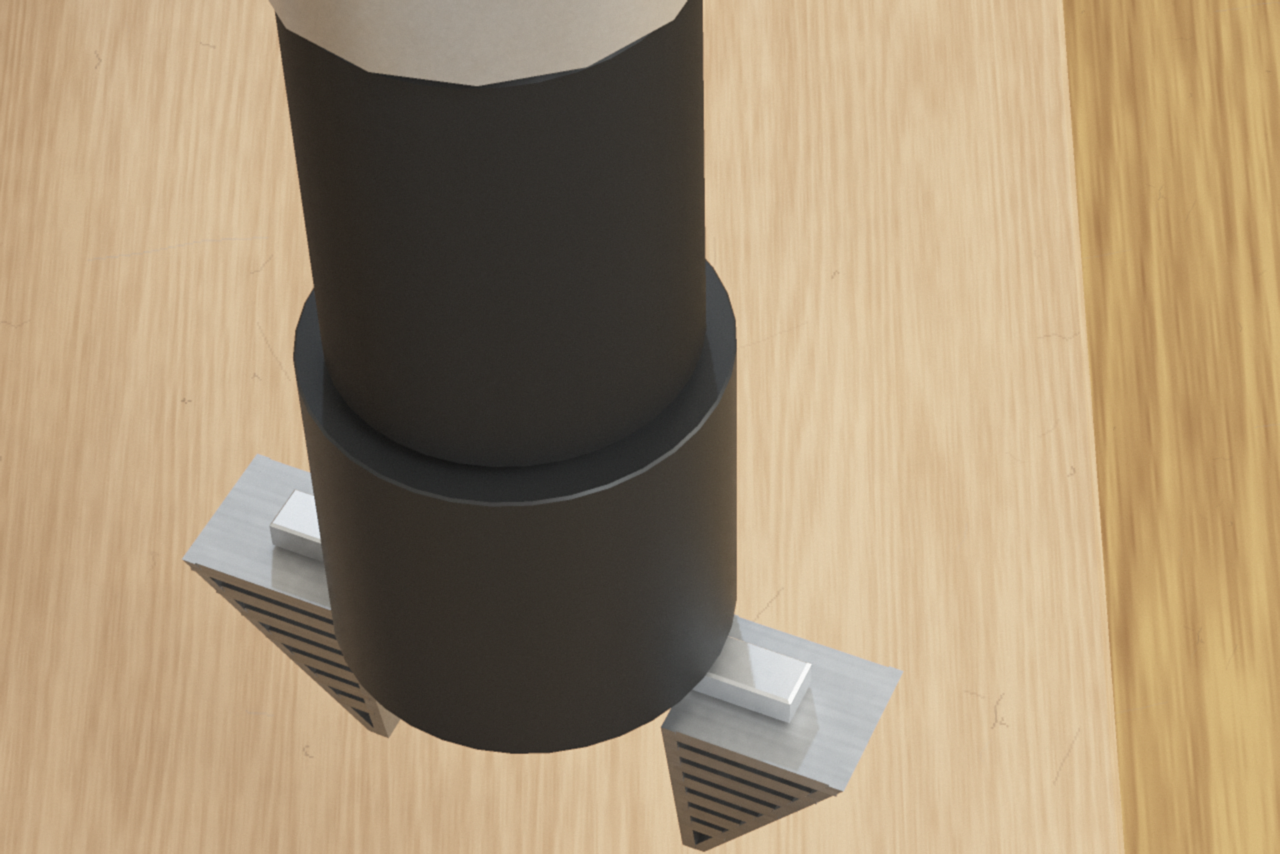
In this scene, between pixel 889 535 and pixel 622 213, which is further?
pixel 889 535

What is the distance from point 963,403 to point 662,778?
125 millimetres

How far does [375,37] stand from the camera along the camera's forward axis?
393mm

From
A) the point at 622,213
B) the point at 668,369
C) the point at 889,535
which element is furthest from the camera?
the point at 889,535

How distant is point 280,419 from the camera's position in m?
0.768

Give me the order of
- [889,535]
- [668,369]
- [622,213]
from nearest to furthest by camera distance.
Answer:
[622,213], [668,369], [889,535]

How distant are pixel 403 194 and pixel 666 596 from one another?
94mm

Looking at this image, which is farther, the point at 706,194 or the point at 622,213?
the point at 706,194

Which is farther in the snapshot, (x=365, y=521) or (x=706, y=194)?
(x=706, y=194)

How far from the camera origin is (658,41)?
0.409 metres

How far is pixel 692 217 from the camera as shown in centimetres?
44.3

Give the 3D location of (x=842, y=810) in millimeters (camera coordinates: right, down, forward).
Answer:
(47, 89, 726)

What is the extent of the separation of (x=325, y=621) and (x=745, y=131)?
1.012 feet

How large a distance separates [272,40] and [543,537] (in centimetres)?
38.7

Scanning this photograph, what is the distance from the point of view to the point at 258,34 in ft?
2.685

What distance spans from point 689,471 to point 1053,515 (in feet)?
1.017

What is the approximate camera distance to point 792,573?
29.62 inches

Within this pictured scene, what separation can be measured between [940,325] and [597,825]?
158mm

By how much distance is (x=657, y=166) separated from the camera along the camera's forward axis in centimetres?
42.4

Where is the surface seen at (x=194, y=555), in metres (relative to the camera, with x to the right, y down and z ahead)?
(-0.077, 0.022, 0.535)

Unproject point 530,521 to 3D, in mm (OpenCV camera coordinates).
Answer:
(-16, 14, 455)

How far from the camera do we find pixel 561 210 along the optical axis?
0.418m

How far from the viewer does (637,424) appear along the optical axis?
0.457 meters
